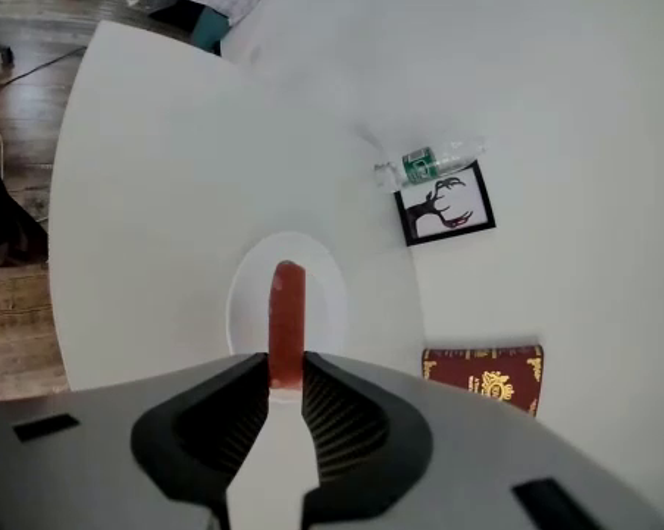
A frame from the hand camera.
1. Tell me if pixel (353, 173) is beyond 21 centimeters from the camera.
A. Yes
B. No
A
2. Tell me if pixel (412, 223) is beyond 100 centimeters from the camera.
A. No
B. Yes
A
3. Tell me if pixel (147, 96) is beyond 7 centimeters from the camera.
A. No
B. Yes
B
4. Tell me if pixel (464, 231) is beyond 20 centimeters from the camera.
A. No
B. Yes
B
